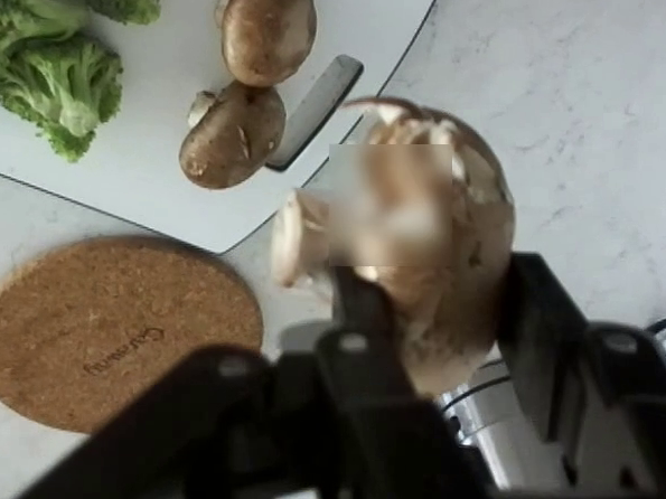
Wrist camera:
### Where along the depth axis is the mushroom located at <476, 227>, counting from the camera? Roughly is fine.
Around 149mm

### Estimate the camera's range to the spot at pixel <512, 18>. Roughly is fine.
Around 430mm

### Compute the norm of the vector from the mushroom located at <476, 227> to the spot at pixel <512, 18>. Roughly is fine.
Around 311mm

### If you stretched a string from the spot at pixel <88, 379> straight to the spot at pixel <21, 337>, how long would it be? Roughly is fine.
Around 58mm

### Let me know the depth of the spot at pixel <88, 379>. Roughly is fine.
Around 529mm

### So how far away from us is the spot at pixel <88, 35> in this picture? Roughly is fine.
Around 370mm

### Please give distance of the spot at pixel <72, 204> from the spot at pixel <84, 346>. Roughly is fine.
Around 108mm

